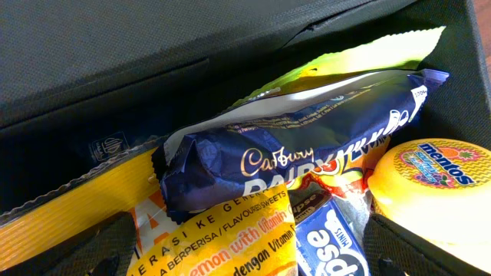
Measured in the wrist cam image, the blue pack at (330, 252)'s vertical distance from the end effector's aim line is 4.1 cm down.
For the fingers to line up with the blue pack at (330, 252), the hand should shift 4.5 cm right.
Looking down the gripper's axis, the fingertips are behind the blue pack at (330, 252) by 2.2 cm.
